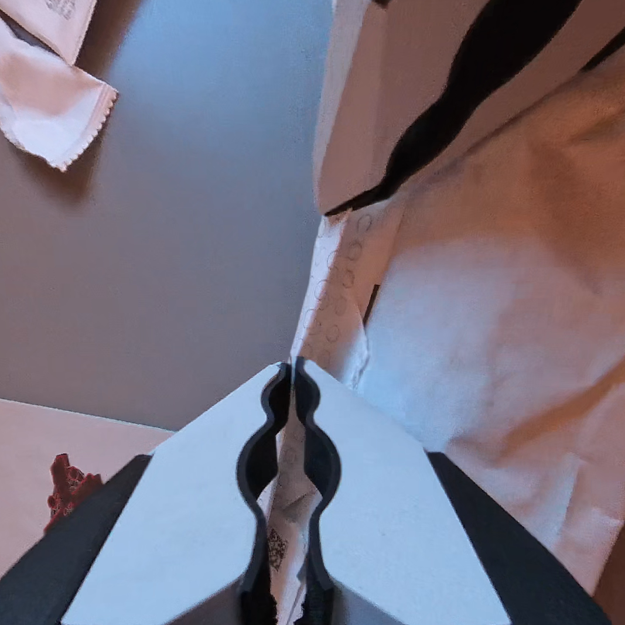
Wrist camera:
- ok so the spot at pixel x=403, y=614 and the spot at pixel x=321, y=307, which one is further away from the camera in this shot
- the spot at pixel x=321, y=307
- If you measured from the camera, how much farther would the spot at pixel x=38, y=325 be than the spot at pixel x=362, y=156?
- 96 mm
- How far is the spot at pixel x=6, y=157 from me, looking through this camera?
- 234 mm
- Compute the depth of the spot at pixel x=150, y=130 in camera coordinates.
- 204 mm
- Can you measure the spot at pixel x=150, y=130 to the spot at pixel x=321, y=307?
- 108 mm
